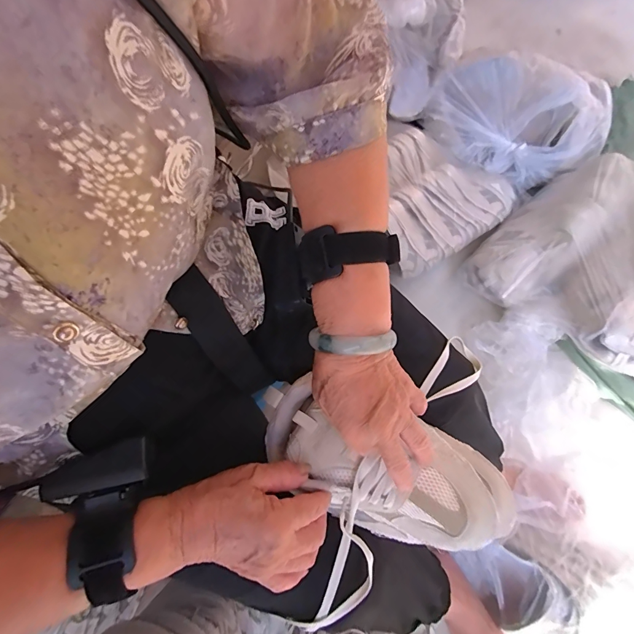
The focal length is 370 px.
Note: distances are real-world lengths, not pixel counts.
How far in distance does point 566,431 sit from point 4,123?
2.508 feet

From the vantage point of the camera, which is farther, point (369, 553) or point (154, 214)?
point (369, 553)

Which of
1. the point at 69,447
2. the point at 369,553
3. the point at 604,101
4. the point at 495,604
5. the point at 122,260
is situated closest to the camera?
the point at 122,260

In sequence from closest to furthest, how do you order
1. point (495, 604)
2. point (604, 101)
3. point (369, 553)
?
1. point (369, 553)
2. point (495, 604)
3. point (604, 101)

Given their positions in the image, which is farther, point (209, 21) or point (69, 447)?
point (69, 447)

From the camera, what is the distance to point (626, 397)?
0.737m

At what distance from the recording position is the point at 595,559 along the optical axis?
1.829 ft

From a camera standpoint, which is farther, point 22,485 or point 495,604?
point 495,604

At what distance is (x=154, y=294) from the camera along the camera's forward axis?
205 mm

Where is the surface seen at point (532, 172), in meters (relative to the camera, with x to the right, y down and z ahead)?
(0.469, -0.313, 0.808)

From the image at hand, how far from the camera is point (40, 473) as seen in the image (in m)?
0.267

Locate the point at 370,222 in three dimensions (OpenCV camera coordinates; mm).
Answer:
(37, -65, 255)

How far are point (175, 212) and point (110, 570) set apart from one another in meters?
0.218

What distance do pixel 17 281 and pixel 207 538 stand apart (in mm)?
203

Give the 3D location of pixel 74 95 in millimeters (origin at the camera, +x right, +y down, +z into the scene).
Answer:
(-87, -79, 133)

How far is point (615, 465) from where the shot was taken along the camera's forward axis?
2.527 ft

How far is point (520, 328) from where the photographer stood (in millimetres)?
721

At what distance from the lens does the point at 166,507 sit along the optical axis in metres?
0.257

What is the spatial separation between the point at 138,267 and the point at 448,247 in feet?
2.163

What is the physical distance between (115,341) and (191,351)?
9.9 centimetres

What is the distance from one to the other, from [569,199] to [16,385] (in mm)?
880

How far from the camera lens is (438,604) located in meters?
0.524

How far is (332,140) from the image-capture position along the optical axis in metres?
0.237
